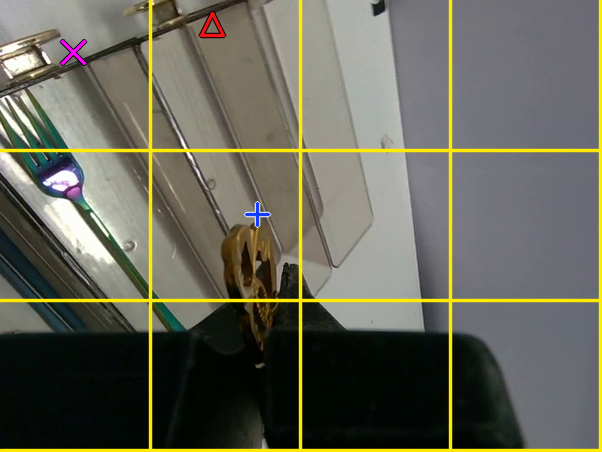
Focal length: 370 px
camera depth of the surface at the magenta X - 20 centimetres
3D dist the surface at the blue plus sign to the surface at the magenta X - 18 centimetres
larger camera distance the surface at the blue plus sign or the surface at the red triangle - The surface at the blue plus sign
